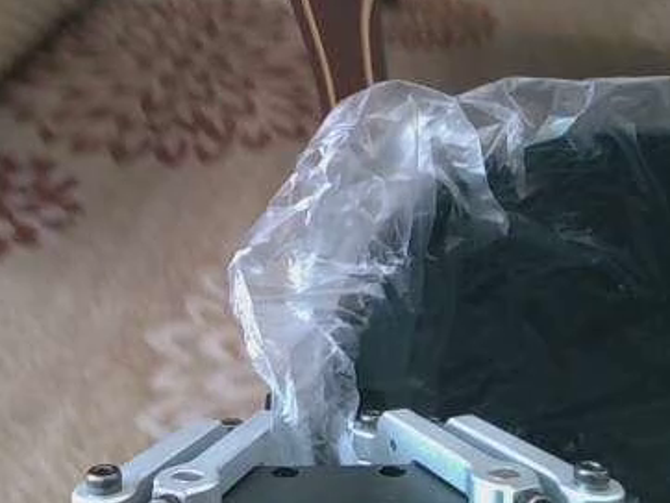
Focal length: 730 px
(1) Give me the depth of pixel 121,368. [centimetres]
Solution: Around 65.1 centimetres.
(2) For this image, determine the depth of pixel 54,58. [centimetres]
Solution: Somewhere near 110.8 centimetres.
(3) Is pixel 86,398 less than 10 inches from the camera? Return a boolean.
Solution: False
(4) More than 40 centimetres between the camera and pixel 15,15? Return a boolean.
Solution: True
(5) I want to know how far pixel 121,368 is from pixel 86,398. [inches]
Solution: Close to 1.7 inches.
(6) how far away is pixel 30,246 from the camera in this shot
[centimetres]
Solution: It's roughly 76.8 centimetres from the lens.
